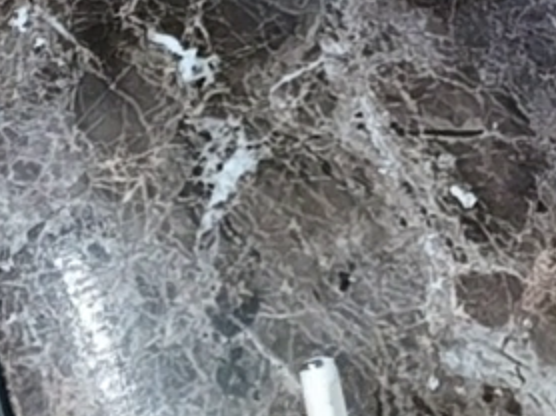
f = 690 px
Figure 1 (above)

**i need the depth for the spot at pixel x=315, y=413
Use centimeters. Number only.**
10.1

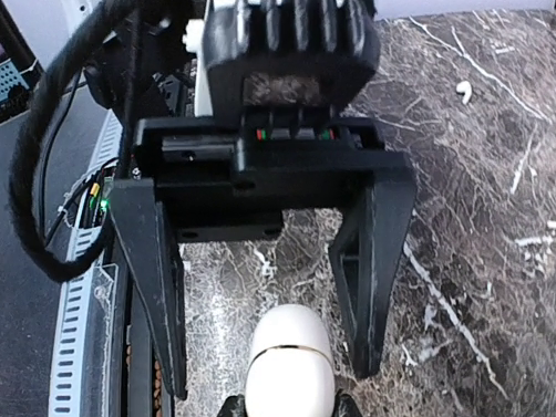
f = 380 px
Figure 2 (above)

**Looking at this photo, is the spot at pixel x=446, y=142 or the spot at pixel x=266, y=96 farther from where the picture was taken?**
spot at pixel x=446, y=142

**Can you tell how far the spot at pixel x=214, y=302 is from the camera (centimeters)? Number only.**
30.4

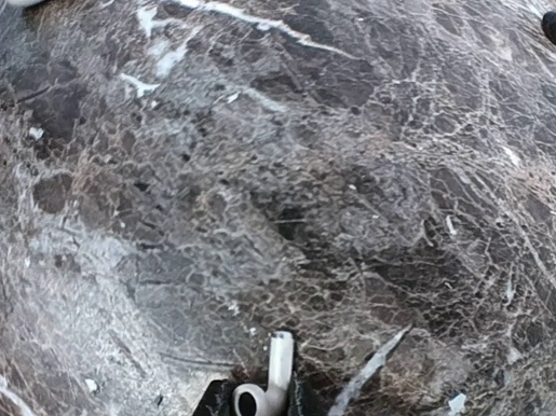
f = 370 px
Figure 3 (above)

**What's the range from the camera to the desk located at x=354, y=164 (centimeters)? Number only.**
11.7

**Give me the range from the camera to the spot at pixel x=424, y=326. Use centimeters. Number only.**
10.3

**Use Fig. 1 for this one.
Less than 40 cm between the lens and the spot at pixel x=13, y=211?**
yes

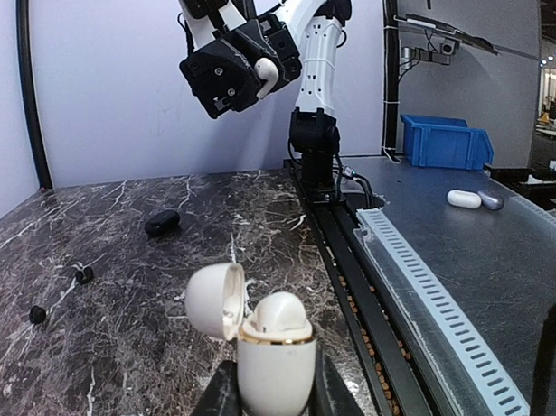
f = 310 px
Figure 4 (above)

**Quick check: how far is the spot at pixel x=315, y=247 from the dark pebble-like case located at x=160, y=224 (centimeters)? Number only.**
23.5

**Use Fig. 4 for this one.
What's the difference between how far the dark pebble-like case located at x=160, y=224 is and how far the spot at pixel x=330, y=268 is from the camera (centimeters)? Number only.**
8.3

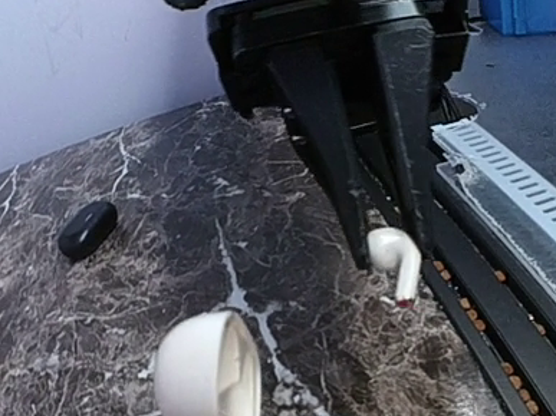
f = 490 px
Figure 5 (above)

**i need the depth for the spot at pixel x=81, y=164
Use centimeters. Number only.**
58.0

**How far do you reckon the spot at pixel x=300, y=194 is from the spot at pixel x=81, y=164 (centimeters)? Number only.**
32.5

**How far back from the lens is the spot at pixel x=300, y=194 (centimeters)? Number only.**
39.4

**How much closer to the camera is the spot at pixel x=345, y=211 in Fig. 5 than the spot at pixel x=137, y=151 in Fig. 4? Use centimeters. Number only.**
61.4

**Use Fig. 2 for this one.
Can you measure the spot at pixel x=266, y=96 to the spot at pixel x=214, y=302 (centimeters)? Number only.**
23.5

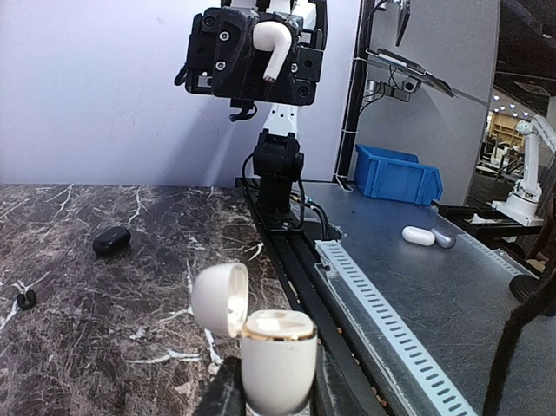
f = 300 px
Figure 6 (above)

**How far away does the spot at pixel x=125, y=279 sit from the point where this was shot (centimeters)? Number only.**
33.4

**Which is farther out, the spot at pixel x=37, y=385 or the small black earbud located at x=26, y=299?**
small black earbud located at x=26, y=299

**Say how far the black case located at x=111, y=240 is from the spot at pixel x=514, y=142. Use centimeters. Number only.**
582.0

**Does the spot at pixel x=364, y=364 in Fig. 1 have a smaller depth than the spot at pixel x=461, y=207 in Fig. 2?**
yes

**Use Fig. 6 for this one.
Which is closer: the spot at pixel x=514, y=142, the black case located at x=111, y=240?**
black case located at x=111, y=240

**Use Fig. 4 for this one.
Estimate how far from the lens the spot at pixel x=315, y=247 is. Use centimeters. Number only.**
41.6

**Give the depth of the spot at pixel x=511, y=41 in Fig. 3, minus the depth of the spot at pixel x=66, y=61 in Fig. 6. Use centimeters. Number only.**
-40.9

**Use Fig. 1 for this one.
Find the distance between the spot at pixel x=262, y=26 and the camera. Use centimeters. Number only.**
21.6

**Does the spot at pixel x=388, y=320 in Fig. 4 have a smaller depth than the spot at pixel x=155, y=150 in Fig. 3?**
no

